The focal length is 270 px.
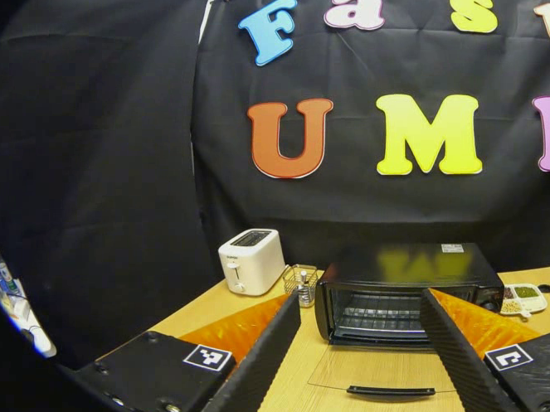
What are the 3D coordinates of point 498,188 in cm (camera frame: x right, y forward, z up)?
(63.7, 56.6, 4.5)

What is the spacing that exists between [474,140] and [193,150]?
992 millimetres

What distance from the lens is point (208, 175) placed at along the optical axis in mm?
1001

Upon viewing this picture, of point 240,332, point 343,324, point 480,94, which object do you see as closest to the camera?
point 240,332

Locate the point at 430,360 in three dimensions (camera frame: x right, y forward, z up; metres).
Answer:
(0.250, 0.353, -0.343)

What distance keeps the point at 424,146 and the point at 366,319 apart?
0.56 meters

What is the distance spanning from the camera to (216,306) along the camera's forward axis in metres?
0.65

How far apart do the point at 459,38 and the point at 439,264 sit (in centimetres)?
79.2

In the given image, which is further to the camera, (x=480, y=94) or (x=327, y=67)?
(x=327, y=67)

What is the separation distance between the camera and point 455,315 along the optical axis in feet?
0.31

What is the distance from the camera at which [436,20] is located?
0.54 metres

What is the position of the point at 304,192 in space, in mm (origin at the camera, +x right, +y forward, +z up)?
(92, 842, 48)

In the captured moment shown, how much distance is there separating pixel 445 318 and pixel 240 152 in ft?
2.93

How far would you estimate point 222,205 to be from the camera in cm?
100.6

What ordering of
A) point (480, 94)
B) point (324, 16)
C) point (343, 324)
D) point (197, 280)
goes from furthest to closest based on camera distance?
1. point (197, 280)
2. point (324, 16)
3. point (480, 94)
4. point (343, 324)

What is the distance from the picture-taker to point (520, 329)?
62mm

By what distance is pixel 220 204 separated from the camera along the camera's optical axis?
39.76 inches

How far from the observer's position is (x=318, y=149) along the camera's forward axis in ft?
2.62

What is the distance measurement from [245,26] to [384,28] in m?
0.55

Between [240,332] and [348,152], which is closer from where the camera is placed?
[240,332]

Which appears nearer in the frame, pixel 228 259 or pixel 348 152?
pixel 228 259

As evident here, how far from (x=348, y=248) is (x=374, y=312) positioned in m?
0.17

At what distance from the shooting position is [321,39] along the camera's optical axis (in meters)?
0.73
